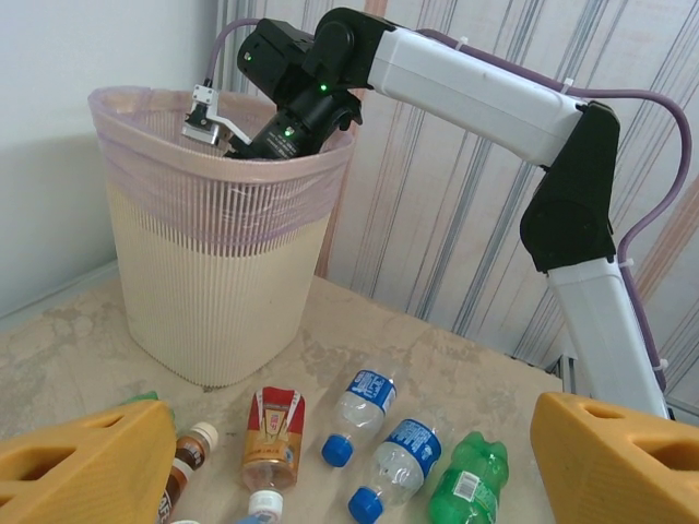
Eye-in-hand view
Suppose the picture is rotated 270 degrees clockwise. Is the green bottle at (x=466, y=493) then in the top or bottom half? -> top
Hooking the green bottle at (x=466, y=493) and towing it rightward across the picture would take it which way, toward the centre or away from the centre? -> away from the centre
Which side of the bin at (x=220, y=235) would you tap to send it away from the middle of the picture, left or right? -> right
